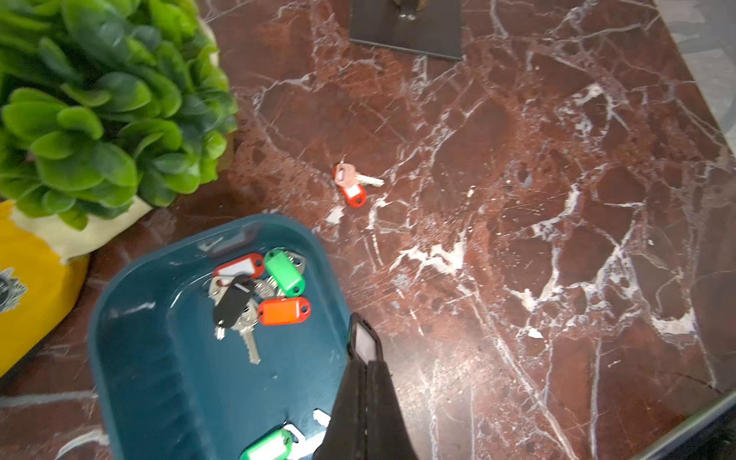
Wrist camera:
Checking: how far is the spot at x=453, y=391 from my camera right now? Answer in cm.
approx. 26.0 centimeters
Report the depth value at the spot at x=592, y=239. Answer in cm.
approx. 31.2 centimeters
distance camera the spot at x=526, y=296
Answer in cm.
approx. 28.7 centimeters
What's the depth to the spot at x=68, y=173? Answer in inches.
approx. 5.3 inches
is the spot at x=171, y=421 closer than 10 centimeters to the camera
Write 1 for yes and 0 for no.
0
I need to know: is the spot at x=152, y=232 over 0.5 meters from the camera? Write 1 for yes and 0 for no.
0
